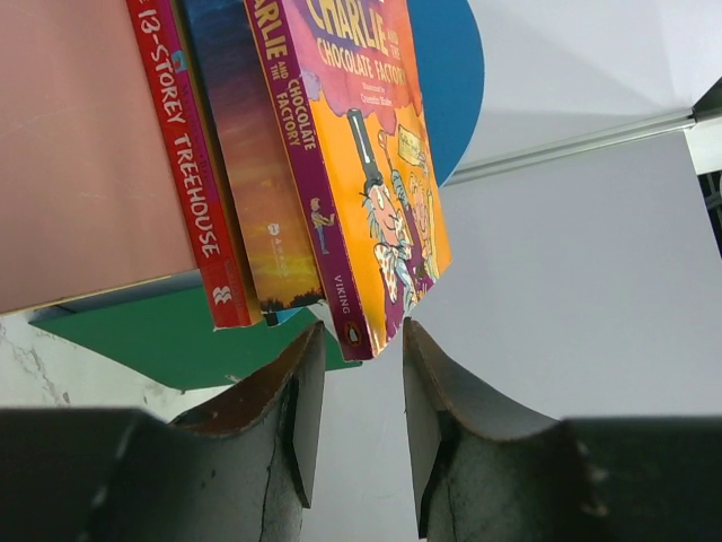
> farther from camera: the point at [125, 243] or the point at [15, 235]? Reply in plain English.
Seen from the camera, of the point at [125, 243] and the point at [15, 235] the further one is the point at [125, 243].
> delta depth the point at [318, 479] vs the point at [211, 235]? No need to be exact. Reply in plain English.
The camera's distance to the point at [318, 479] is greater than its distance to the point at [211, 235] by 75 cm.
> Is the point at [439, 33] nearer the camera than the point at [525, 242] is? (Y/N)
Y
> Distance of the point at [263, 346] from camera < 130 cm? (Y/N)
Y
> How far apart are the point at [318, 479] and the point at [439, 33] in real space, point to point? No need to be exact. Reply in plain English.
The distance from the point at [318, 479] to the point at [439, 33] is 88 cm.
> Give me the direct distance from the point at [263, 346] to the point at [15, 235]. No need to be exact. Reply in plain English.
The segment joining the point at [263, 346] and the point at [15, 235] has a length of 50 cm.
